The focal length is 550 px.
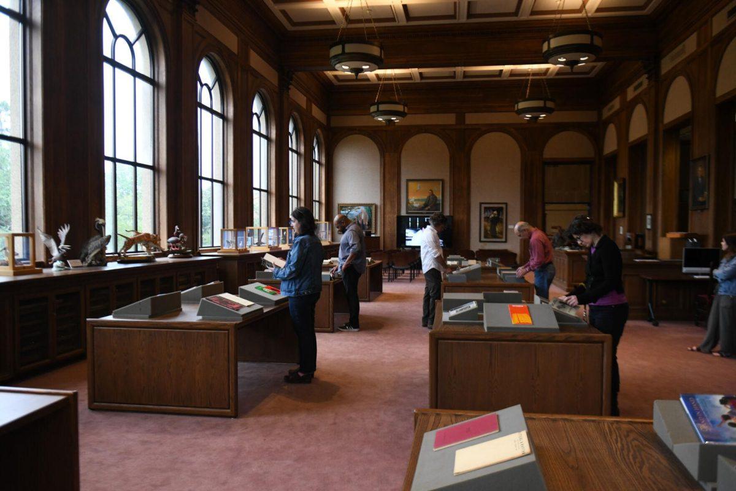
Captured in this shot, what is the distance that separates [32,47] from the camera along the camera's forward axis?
5.94 m

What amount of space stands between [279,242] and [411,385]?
26.2 feet

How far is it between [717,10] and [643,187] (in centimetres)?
576

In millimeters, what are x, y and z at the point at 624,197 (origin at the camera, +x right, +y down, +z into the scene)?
(6993, -1295, 15047)

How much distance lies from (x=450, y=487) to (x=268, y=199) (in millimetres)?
12465

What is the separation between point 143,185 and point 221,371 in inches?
203

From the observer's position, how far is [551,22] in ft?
39.8

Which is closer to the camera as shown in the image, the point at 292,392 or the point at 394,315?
the point at 292,392

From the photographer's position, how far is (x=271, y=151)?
1344cm

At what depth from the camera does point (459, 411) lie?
86.5 inches

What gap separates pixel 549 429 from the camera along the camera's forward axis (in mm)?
2029

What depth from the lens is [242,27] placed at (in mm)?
11094

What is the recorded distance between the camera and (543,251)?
731cm

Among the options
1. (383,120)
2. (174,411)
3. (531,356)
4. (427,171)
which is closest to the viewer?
(531,356)

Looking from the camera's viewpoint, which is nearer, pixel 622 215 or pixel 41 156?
pixel 41 156

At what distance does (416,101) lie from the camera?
18203mm

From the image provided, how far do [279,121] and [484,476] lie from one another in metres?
12.9

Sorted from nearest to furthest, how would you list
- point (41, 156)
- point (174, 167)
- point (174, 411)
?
1. point (174, 411)
2. point (41, 156)
3. point (174, 167)

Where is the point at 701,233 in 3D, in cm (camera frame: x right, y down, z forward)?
(608, -22, 1008)

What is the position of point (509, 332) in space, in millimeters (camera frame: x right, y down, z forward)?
(905, 557, 3521)

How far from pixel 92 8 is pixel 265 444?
5.74 m

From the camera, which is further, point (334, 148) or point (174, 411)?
point (334, 148)

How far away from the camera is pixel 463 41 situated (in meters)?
12.7
